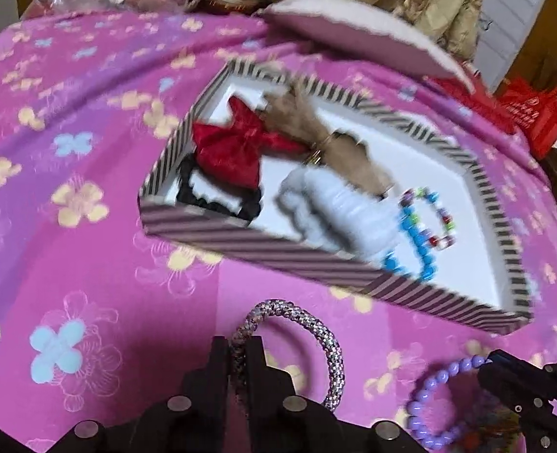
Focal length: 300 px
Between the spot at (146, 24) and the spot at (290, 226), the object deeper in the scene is the spot at (146, 24).
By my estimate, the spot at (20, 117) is 7.8 in from the camera.
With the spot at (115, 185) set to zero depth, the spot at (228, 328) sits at -1.5 in.
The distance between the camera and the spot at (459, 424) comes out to 6.0 in.
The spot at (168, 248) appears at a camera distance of 7.0 in.
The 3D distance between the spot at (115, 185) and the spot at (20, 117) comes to 6.1 in.
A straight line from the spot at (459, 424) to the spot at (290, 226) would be 7.7 in long.
